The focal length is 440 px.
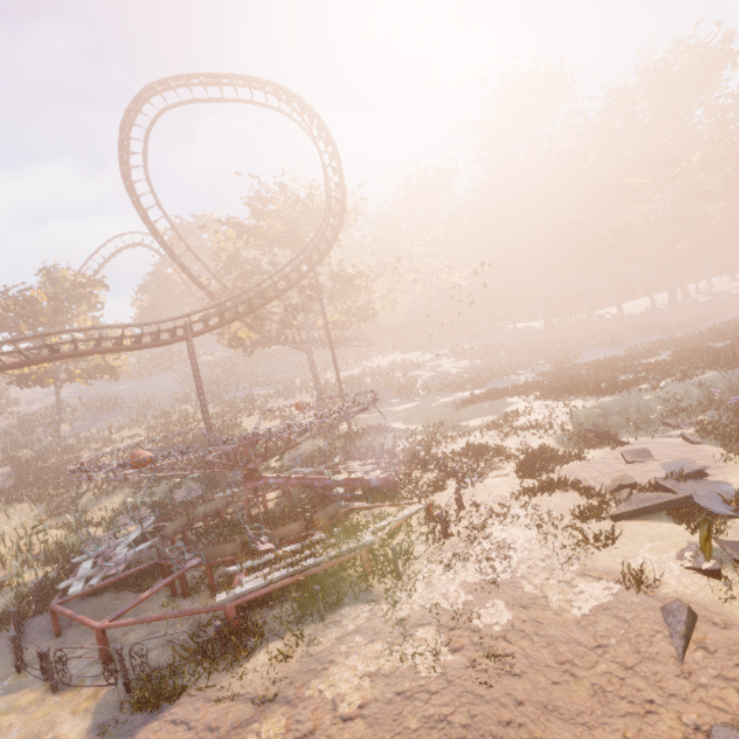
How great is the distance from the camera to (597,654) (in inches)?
276

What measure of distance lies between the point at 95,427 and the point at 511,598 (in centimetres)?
4827

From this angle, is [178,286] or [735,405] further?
[178,286]

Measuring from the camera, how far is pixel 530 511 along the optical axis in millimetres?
12214

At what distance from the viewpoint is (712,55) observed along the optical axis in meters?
53.0

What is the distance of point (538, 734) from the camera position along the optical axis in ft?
19.0

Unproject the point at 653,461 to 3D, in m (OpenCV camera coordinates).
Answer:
(9.67, 3.13, 14.52)

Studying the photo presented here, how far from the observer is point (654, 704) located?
588 cm

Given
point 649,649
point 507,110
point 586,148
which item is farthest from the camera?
point 507,110

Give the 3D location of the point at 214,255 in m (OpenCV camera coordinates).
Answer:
(-13.07, -9.68, 37.50)

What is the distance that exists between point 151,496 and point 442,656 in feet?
80.0

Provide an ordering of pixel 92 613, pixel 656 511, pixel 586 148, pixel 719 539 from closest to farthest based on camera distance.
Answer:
pixel 719 539 → pixel 656 511 → pixel 92 613 → pixel 586 148

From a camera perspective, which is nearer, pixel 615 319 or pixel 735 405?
pixel 735 405

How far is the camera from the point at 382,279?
127 feet

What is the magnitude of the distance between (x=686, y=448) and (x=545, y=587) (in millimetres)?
10050

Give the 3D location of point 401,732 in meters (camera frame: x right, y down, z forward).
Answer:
(0.45, 5.02, 6.11)

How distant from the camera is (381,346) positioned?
73251mm

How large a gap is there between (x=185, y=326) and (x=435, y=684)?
23.2 metres

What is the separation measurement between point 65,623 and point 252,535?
7247 millimetres

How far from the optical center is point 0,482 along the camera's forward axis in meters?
33.8

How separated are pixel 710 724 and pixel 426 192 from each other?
63.6 m

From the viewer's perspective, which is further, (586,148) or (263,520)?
(586,148)

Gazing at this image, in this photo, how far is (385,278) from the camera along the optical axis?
38528 millimetres
